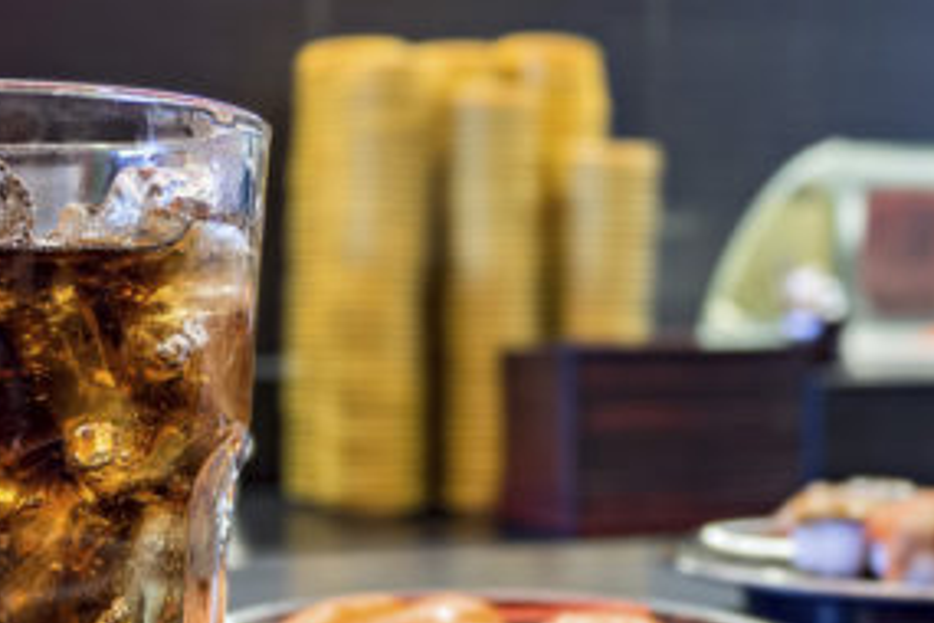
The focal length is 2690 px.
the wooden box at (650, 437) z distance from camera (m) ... 1.553
